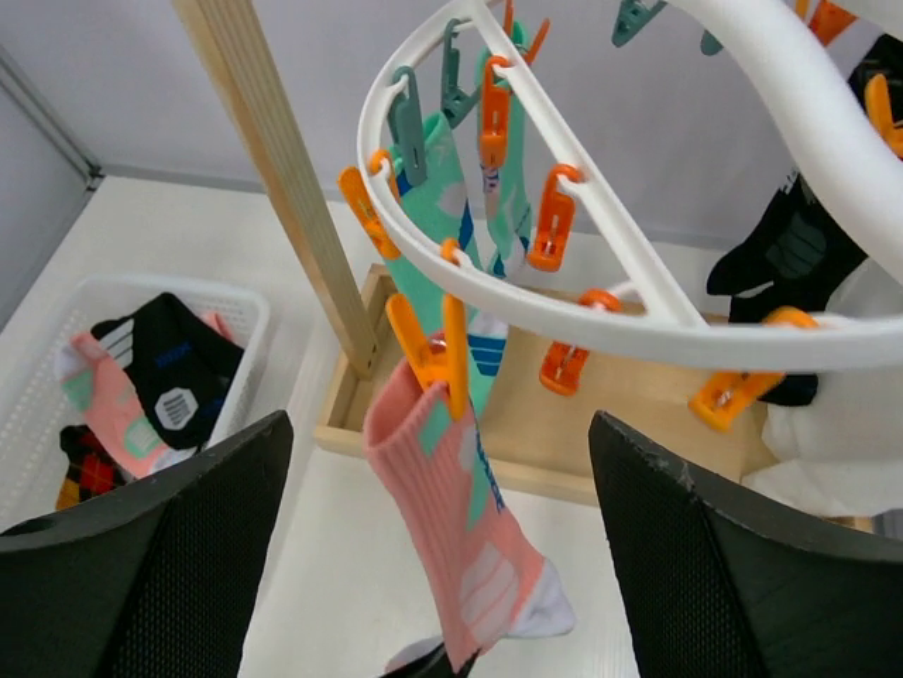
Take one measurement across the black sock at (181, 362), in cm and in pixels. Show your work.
Real size ≈ 11.7 cm
Endpoints: (137, 392), (222, 336)
Apparent size = sqrt((222 - 137)^2 + (392 - 336)^2) = 102 px
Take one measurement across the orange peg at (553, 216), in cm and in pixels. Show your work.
Real size ≈ 1.4 cm
Endpoints: (539, 213), (572, 222)
Apparent size = sqrt((572 - 539)^2 + (222 - 213)^2) = 34 px
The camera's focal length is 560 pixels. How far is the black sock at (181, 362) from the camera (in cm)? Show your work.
Distance from the camera = focal length * real size / apparent size = 560 * 11.7 / 102 = 64.2 cm
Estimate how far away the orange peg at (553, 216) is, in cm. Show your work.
Distance from the camera = focal length * real size / apparent size = 560 * 1.4 / 34 = 23.1 cm
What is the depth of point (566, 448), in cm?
62.8
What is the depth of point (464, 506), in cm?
26.9
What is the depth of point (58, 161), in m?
0.890
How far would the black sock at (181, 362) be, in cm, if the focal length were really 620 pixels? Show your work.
Distance from the camera = focal length * real size / apparent size = 620 * 11.7 / 102 = 71.1 cm
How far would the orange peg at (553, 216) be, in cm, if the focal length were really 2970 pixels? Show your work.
Distance from the camera = focal length * real size / apparent size = 2970 * 1.4 / 34 = 122.3 cm
